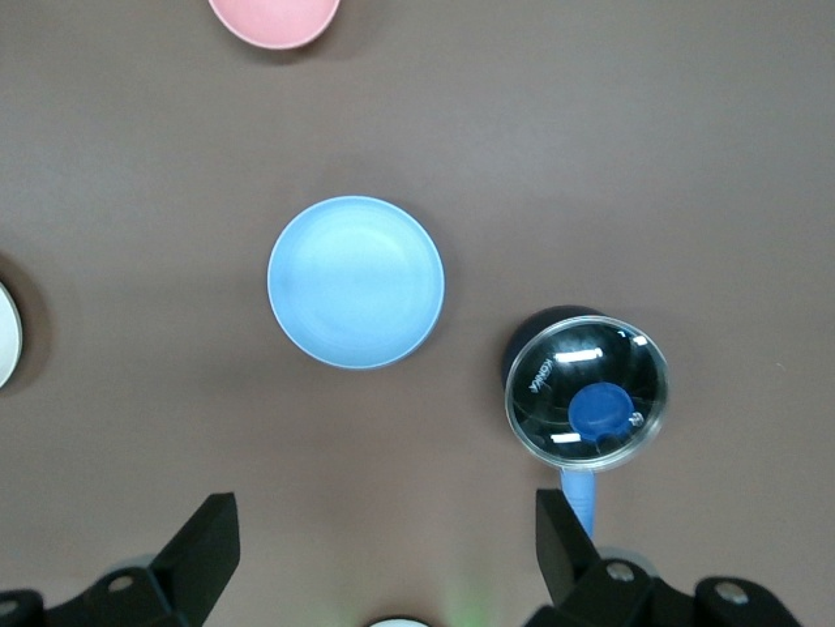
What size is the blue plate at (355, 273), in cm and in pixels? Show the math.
True span ≈ 20.0 cm
Opposite edges: (268, 282), (444, 282)
Apparent span = 444 − 268 = 176 px
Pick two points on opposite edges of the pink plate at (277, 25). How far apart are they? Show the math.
True span ≈ 10.4 cm
Opposite edges: (225, 24), (328, 24)
Apparent span = 328 − 225 = 103 px
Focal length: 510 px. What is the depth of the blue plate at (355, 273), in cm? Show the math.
Distance = focal length × true span / apparent span = 510 × 20.0 / 176 = 58.0 cm
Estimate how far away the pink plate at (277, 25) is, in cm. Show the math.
Distance = focal length × true span / apparent span = 510 × 10.4 / 103 = 51.5 cm
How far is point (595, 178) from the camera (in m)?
0.565
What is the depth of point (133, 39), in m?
0.547
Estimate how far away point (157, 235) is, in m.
0.591
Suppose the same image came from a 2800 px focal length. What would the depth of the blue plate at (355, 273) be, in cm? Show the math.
Distance = focal length × true span / apparent span = 2800 × 20.0 / 176 = 318.2 cm
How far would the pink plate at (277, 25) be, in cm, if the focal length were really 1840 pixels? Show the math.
Distance = focal length × true span / apparent span = 1840 × 10.4 / 103 = 185.8 cm
